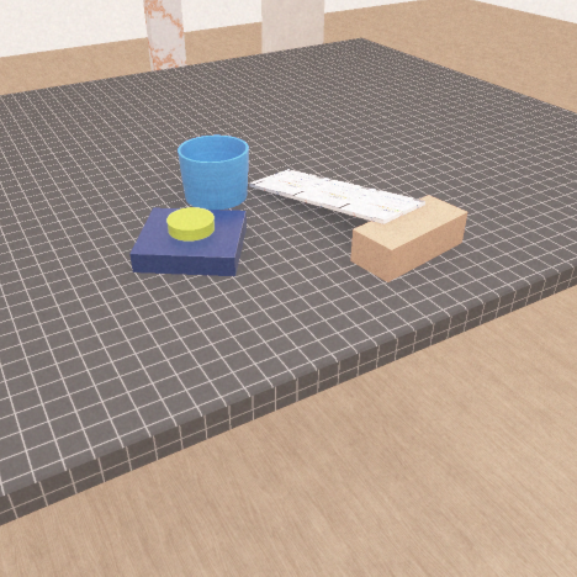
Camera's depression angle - 35°
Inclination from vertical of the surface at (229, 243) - 89°
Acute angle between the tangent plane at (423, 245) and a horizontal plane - 90°
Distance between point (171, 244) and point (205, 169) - 11.5 cm
